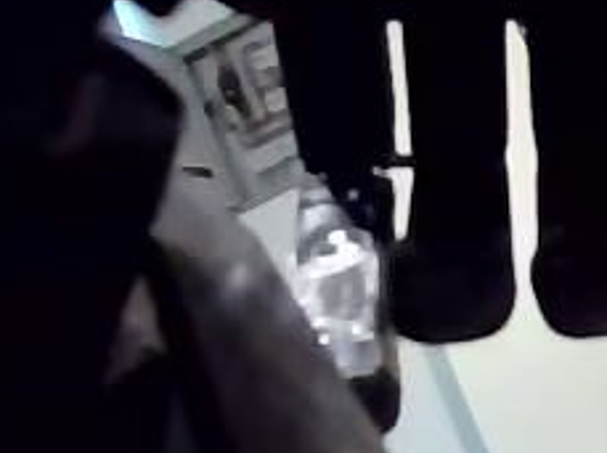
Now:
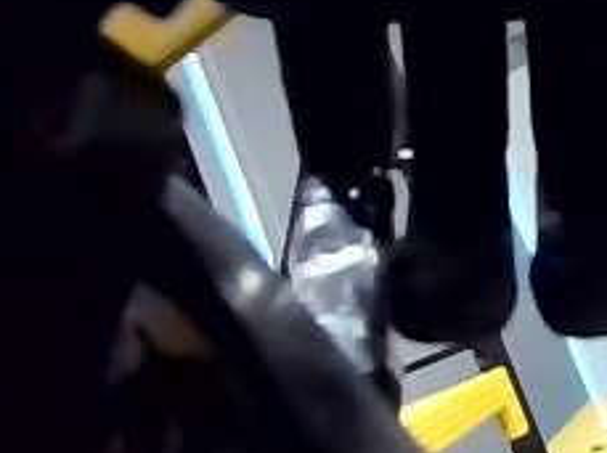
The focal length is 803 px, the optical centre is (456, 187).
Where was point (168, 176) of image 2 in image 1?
on the gripper
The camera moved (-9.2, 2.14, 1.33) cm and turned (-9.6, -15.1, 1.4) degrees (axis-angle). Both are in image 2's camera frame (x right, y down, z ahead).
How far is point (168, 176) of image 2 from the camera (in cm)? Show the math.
Same point in image 1: it moves with the camera, so can't triangulate
Estimated depth ≈ 5.9 cm
